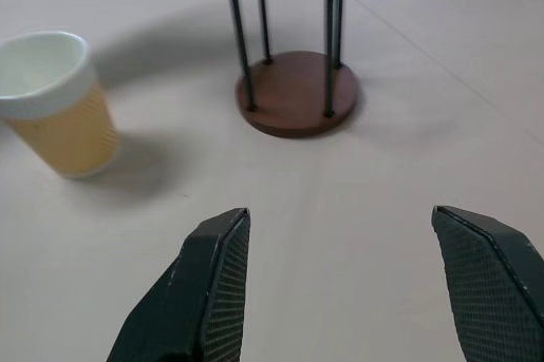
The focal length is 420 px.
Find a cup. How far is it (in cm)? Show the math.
Pixel: (38, 77)
Edge pixels: (19, 135), (91, 60)
Size in pixels = sqrt((91 - 19)^2 + (135 - 60)^2) = 104 px
True size ≈ 6.9 cm
Distance from the camera = focal length * true size / size in pixels = 420 * 6.9 / 104 = 27.9 cm
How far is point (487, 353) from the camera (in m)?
0.075
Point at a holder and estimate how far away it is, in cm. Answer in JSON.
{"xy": [307, 90], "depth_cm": 35.9}
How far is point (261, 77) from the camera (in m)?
0.372
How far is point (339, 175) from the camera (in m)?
0.310
